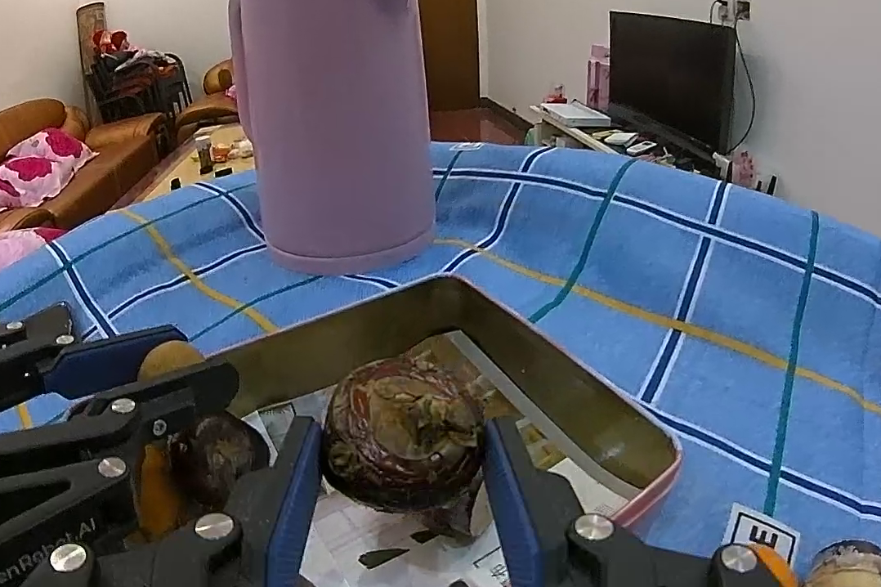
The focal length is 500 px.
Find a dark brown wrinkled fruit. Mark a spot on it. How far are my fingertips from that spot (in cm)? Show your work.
Where the fingertips would meet: pixel (403, 439), depth ≈ 12.9 cm
Dark brown wrinkled fruit: pixel (404, 448), depth ≈ 10.8 cm
Ahead = object depth - fingertip depth = 10.8 - 12.9 = -2.1 cm
Right of the fingertips ≈ 0.0 cm
Down from the fingertips ≈ -0.4 cm
Total distance = √(ahead² + right² + down²) = √((-2.1)² + 0.0² + (-0.4)²) = 2.1 cm
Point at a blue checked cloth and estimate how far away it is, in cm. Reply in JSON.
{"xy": [749, 301], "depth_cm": 25.6}
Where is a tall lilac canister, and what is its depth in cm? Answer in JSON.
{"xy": [327, 50], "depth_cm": 27.7}
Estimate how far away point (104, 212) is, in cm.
215.8
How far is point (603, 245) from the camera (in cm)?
31.9
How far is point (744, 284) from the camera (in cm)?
26.2
